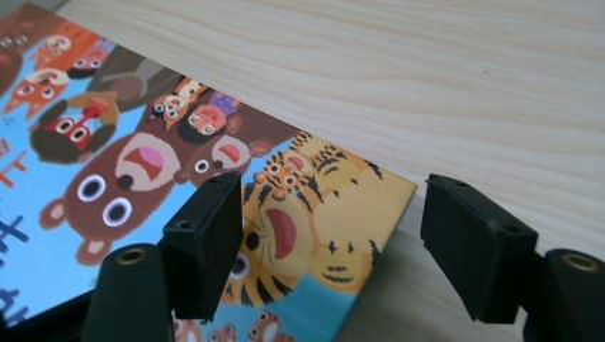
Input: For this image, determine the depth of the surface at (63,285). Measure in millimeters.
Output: Looks like 106 millimeters.
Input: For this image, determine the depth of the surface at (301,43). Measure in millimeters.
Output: Looks like 193 millimeters.
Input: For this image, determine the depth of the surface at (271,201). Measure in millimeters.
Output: Looks like 110 millimeters.
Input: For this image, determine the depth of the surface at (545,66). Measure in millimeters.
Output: Looks like 156 millimeters.
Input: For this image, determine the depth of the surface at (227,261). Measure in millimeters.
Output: Looks like 79 millimeters.
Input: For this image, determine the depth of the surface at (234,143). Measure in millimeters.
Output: Looks like 124 millimeters.
